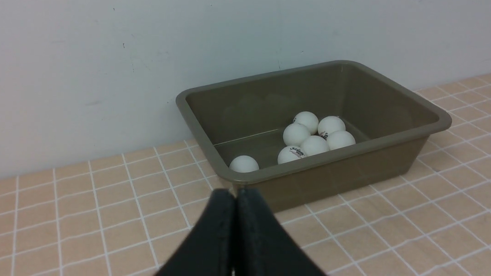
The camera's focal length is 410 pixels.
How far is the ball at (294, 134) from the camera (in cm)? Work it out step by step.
Actual size ≈ 3.8 cm
Opposite edges: (285, 143), (304, 126)
Size in pixels = √((304 − 285)² + (143 − 126)²) = 25 px
Distance = focal length × actual size ÷ size in pixels = 410 × 3.8 ÷ 25 = 62.3 cm
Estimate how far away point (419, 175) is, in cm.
56.7
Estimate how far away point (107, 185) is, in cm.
56.6
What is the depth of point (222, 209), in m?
0.100
